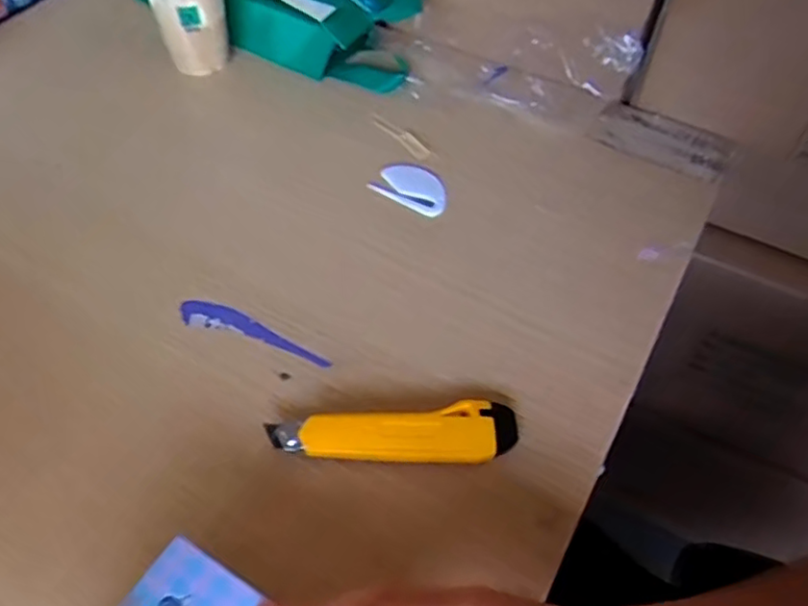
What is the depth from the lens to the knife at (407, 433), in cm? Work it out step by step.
Edges: (264, 429), (518, 429)
Actual size across the line of sight ≈ 16.3 cm
Size in the image = 518 - 264 = 254 px
Focal length ≈ 640 px
Distance from the camera = focal length · actual size / size in the image = 640 · 16.3 / 254 = 41.1 cm
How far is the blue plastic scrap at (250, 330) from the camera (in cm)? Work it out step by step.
Edges: (180, 315), (330, 362)
Actual size across the line of sight ≈ 11.5 cm
Size in the image = √((330 - 180)² + (362 - 315)²) = 157 px
Distance from the camera = focal length · actual size / size in the image = 640 · 11.5 / 157 = 46.9 cm
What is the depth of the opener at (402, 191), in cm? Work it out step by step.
Edges: (380, 171), (446, 204)
Actual size across the line of sight ≈ 6.4 cm
Size in the image = √((446 - 380)² + (204 - 171)²) = 74 px
Distance from the camera = focal length · actual size / size in the image = 640 · 6.4 / 74 = 55.4 cm
